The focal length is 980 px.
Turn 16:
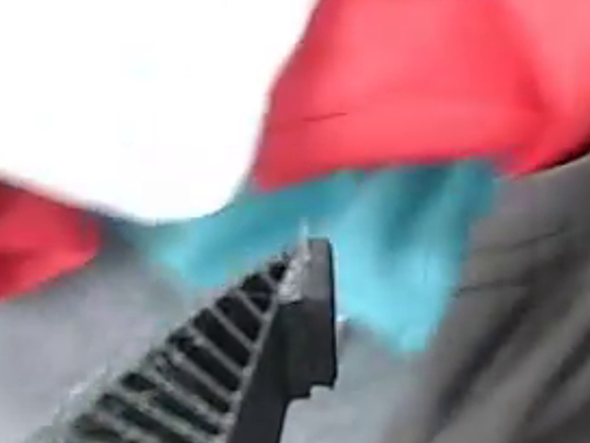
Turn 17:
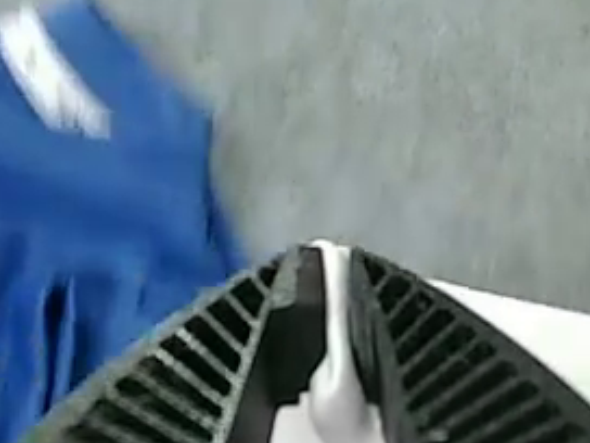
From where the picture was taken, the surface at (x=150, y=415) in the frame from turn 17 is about 0.099 m away.
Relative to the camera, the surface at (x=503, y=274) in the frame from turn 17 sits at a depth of 0.261 m.
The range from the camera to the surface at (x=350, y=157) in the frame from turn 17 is 0.264 m.
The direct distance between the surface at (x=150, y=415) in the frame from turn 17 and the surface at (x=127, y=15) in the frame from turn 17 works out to 0.186 m.
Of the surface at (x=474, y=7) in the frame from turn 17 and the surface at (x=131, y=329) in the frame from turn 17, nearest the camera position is the surface at (x=131, y=329) in the frame from turn 17.
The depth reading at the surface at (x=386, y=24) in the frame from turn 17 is 0.277 m.
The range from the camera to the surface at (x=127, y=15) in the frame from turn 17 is 0.266 m.
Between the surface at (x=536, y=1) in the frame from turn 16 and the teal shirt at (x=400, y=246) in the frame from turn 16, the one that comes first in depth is the surface at (x=536, y=1) in the frame from turn 16.
